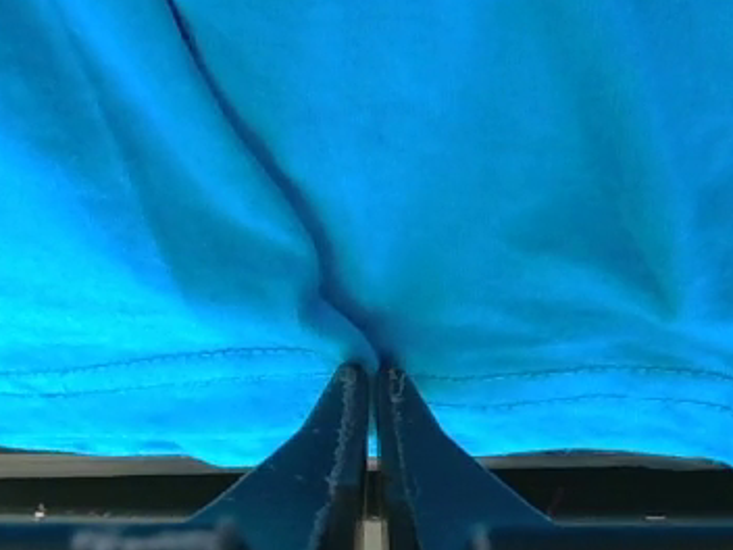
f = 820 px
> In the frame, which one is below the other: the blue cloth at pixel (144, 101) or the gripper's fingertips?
The gripper's fingertips.
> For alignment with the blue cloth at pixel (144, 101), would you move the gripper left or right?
Left.
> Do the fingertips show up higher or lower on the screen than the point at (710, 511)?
Higher.
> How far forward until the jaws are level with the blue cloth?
Roughly 19 millimetres.
